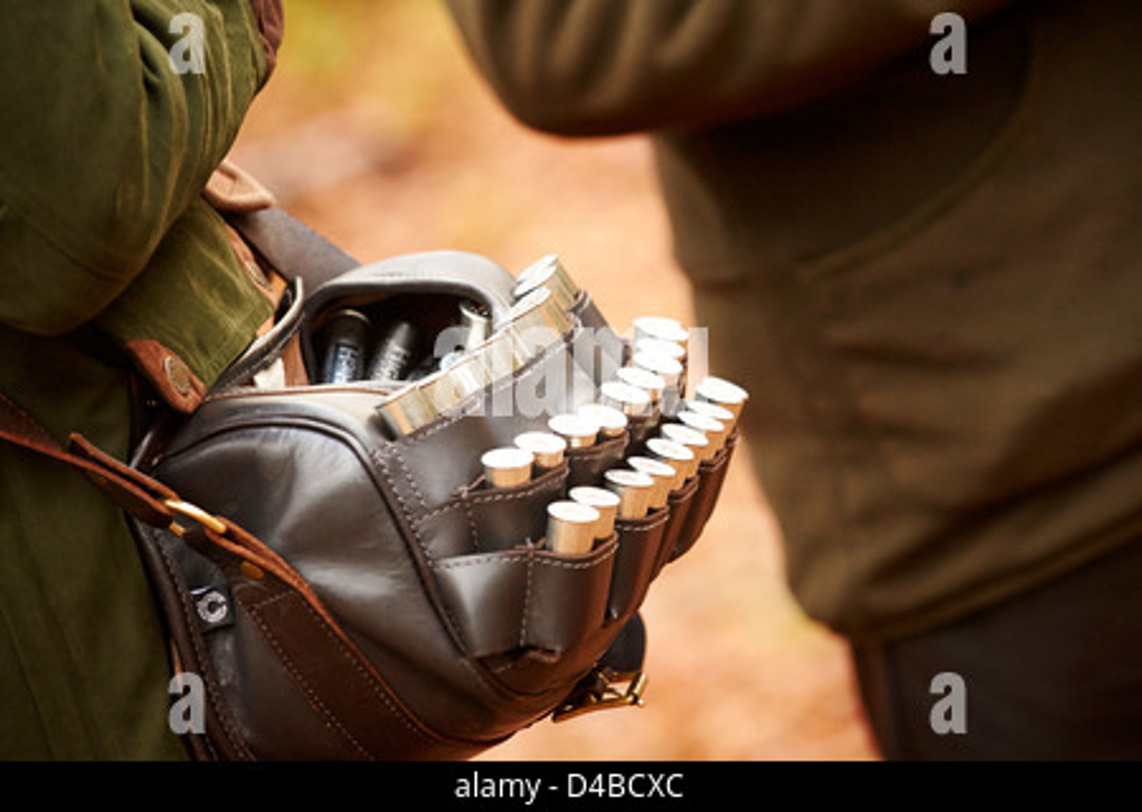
how long is the metal buckle @ (602, 694) actually, not in the image
No need to be exact. Tell me briefly.
Answer:
Around 42 mm, longest side.
